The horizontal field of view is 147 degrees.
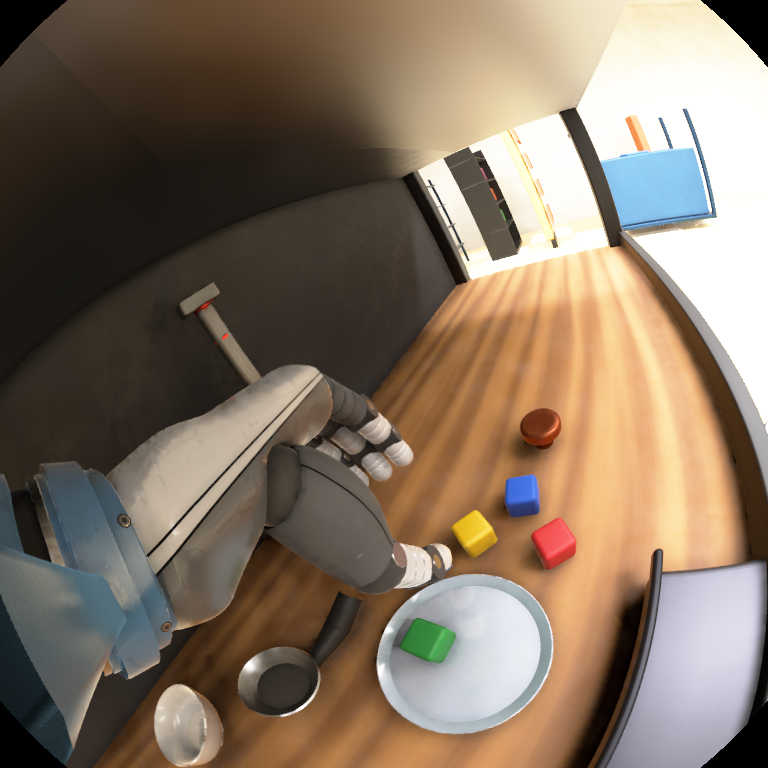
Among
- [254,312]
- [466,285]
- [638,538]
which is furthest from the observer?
[466,285]

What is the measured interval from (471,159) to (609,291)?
4.433 m

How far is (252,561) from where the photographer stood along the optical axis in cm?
30.4

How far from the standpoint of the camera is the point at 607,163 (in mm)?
2175

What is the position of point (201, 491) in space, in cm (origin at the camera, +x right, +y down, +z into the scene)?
(-5.0, 2.9, 6.8)

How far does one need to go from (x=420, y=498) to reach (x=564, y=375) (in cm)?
21.9

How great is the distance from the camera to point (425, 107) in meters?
0.242

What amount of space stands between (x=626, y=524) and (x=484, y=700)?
0.153 metres

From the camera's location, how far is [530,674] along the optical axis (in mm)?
102

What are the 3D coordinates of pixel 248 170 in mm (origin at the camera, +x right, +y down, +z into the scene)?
(-127, -200, 212)

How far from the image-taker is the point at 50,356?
0.163 metres

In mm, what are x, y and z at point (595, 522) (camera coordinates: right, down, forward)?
(157, 103, 167)

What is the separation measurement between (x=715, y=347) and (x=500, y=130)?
635 mm

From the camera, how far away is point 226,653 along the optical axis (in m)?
0.192

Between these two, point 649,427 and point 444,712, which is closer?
point 444,712

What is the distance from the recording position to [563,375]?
31.3 centimetres

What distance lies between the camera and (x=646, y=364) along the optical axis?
245 millimetres

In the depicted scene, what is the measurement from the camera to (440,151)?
526 millimetres

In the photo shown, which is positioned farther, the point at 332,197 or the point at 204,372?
the point at 332,197

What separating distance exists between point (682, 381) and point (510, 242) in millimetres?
4681

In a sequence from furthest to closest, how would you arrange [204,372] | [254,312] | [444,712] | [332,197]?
[332,197]
[254,312]
[204,372]
[444,712]

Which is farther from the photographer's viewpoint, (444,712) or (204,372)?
(204,372)

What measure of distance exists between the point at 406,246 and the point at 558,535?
25.60 inches
